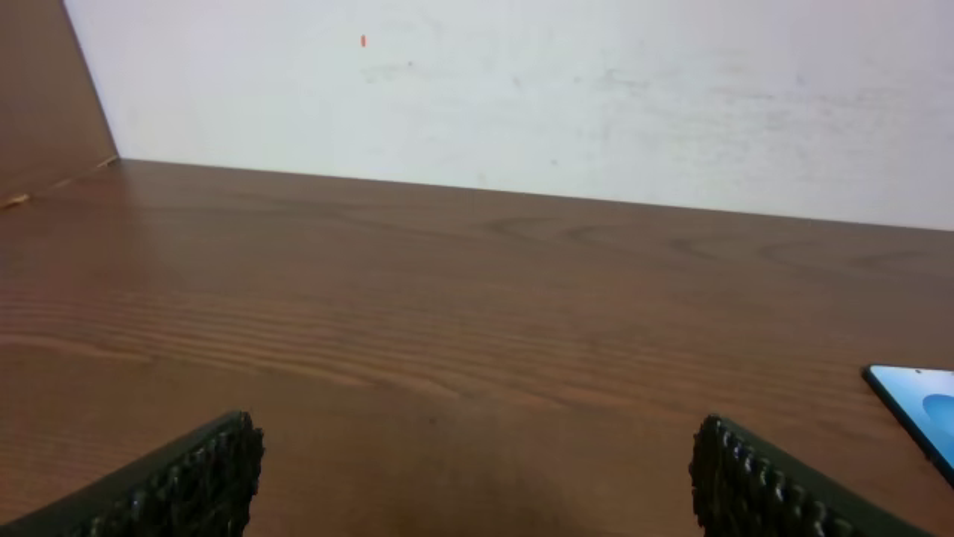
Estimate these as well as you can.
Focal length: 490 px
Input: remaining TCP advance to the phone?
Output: 19.7 centimeters.
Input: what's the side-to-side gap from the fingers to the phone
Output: 30.8 centimeters right.
